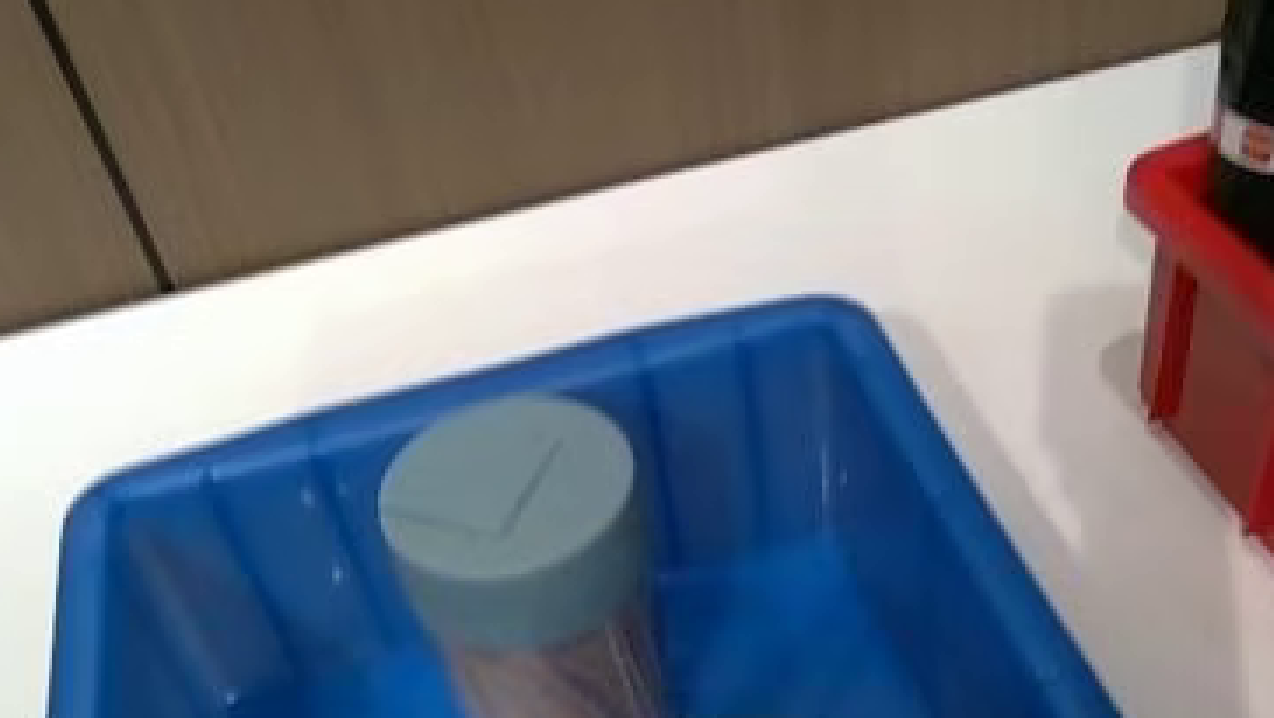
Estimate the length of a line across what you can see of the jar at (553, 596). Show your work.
Physical size ~ 4.1 cm
Opposite edges: (435, 636), (648, 565)
Size in the image = sqrt((648 - 435)**2 + (636 - 565)**2) = 225 px
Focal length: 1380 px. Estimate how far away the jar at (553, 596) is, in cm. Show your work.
Distance = focal length * physical size / size in the image = 1380 * 4.1 / 225 = 25.1 cm
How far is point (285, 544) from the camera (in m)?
0.31
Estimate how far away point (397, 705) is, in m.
0.32
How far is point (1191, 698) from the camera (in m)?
0.31
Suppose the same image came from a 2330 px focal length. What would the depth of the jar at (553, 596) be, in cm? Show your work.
Distance = focal length * physical size / size in the image = 2330 * 4.1 / 225 = 42.5 cm
